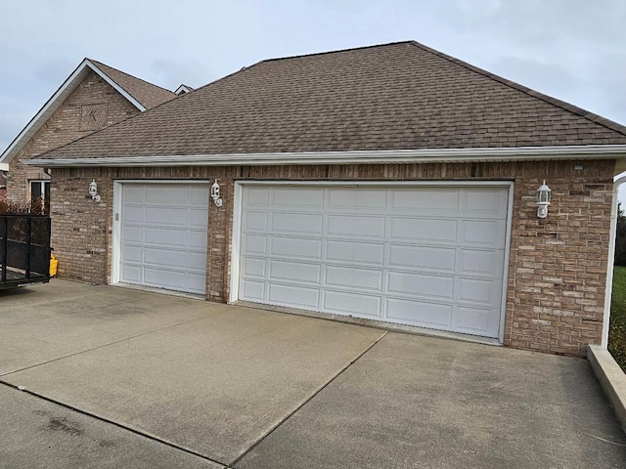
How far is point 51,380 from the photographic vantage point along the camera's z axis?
422 cm

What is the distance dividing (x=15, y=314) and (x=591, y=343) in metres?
8.28

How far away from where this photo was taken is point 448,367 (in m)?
5.20

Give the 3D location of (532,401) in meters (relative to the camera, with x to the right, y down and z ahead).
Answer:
(2.13, 1.62, 4.27)

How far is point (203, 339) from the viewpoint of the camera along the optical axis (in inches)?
231

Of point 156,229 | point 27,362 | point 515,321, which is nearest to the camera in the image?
point 27,362

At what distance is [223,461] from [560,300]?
492 centimetres

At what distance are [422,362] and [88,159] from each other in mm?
7857

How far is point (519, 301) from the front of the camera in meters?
6.08

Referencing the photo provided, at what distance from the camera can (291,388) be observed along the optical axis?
169 inches

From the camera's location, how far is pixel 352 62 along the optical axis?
408 inches

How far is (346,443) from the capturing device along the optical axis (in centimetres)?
329

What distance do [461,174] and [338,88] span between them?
12.7ft

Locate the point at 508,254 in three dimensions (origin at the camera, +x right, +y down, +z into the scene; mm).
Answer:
(2750, 283, 6199)

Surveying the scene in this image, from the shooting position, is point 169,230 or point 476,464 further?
point 169,230

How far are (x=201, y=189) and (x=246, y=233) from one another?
1.37m

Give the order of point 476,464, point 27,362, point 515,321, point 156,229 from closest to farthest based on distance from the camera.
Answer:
point 476,464
point 27,362
point 515,321
point 156,229

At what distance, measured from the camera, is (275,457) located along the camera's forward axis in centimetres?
304

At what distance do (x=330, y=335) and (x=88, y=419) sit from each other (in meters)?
3.53

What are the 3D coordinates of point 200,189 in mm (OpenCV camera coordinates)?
(-2239, -902, 8719)

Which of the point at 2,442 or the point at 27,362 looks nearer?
the point at 2,442

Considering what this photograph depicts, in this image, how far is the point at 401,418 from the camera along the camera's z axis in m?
3.75

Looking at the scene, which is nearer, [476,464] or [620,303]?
[476,464]
